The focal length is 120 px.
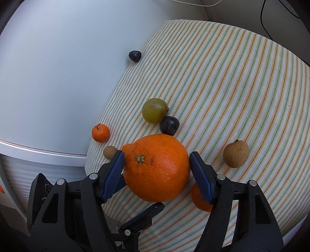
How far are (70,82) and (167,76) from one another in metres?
0.179

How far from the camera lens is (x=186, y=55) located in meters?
0.147

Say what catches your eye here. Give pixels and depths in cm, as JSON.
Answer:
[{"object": "big orange", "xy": [157, 167], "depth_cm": 9.0}]

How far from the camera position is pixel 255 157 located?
0.079m

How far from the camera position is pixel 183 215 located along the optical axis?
10.4 centimetres

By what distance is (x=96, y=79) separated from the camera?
20.9 centimetres

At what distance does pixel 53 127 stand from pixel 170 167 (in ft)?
0.850

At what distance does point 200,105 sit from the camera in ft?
0.408

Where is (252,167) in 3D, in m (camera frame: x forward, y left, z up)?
(0.079, -0.090, -0.042)

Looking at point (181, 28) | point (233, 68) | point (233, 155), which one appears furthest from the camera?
point (181, 28)

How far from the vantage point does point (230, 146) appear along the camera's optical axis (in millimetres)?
90

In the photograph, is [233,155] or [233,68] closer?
[233,155]

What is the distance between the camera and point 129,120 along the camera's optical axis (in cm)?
18.6

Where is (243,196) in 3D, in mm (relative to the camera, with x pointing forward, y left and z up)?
(53, -60, -50)

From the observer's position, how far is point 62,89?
171 mm

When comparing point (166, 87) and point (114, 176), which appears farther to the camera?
point (166, 87)

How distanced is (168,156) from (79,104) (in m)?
0.218

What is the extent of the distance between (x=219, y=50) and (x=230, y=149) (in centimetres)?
12.3
